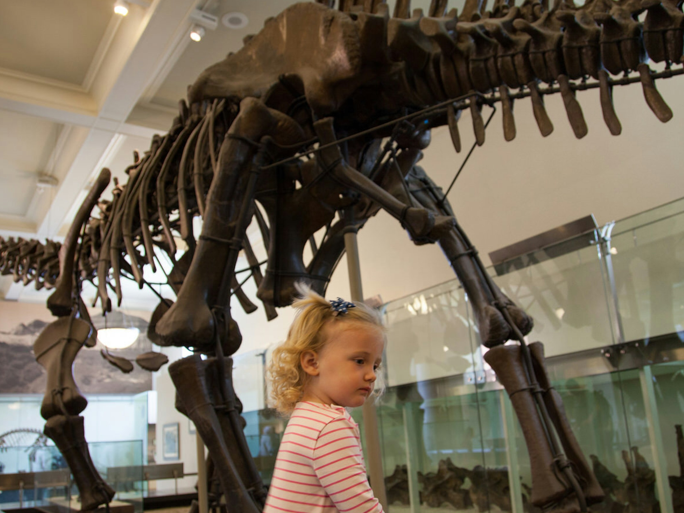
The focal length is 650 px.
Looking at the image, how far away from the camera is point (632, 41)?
2079 millimetres

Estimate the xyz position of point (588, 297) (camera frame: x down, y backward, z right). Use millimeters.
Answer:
(272, -4248, 1636)

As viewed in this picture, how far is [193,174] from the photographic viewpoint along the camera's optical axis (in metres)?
3.82

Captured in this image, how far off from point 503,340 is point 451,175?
4.52 metres

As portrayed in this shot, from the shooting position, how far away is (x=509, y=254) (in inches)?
230

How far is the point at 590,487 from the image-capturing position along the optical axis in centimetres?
257

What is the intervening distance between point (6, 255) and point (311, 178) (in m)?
4.73

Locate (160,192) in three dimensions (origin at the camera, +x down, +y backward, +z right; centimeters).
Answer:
(-40, -419, -114)

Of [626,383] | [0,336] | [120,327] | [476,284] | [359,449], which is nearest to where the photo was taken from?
[359,449]

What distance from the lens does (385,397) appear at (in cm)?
572

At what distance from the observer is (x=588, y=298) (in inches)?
167

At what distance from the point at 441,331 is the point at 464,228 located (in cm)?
195

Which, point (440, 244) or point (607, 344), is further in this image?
point (607, 344)

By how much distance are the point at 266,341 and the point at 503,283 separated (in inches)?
300

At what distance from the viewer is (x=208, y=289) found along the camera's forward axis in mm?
3198

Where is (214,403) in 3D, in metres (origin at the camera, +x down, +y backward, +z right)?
(0.73, -3.29, -0.63)

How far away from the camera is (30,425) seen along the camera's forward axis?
1564 cm

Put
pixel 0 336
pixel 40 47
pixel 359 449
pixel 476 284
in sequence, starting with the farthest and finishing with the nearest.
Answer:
pixel 0 336
pixel 40 47
pixel 476 284
pixel 359 449

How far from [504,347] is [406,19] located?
57.7 inches

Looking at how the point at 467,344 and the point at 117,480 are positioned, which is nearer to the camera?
the point at 467,344

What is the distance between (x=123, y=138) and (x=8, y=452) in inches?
242

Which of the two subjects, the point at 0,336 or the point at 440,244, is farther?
the point at 0,336

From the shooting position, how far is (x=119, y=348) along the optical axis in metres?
15.4
